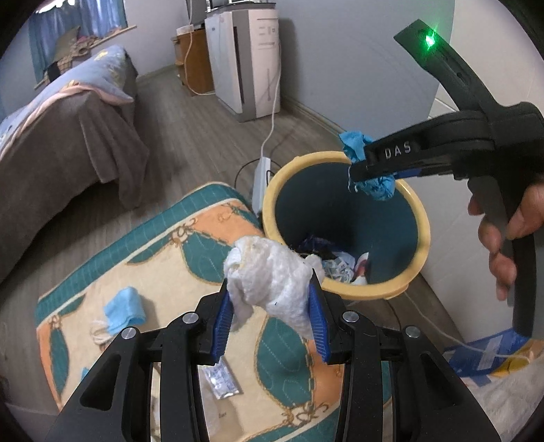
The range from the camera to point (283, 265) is 0.10 meters.
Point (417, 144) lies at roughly 0.09 meters from the camera.
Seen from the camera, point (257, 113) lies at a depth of 0.96 meters.
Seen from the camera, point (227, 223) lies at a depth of 0.31 meters.
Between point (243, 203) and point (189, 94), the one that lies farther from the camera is point (189, 94).
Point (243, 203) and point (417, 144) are 0.31 meters apart.
